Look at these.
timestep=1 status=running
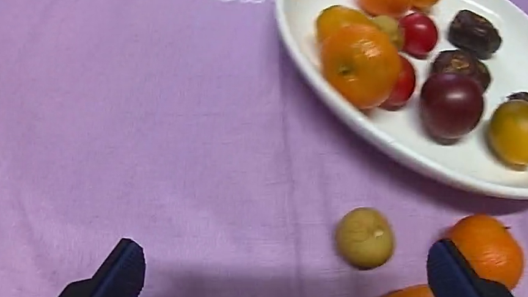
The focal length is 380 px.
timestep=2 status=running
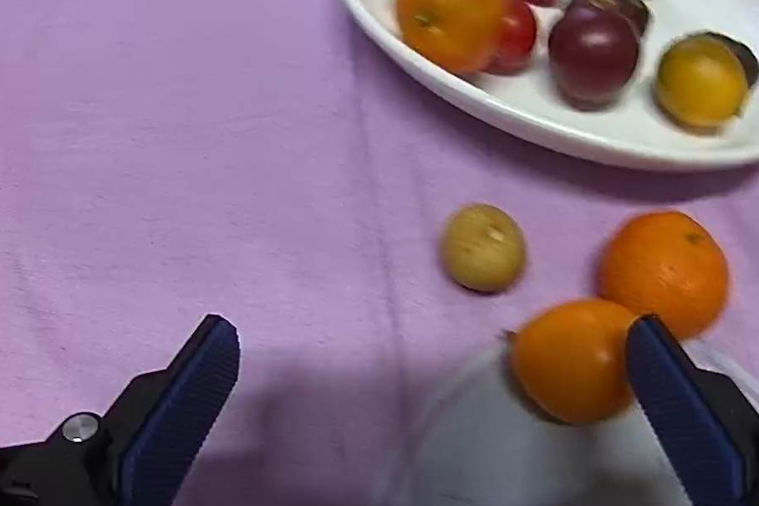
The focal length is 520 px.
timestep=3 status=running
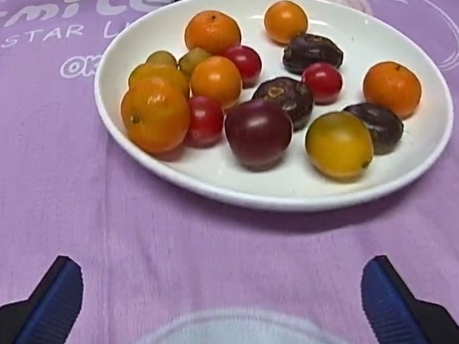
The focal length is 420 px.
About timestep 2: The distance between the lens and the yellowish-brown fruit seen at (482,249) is 14.7 cm.
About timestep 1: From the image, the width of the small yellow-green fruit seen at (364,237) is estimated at 2.5 cm.
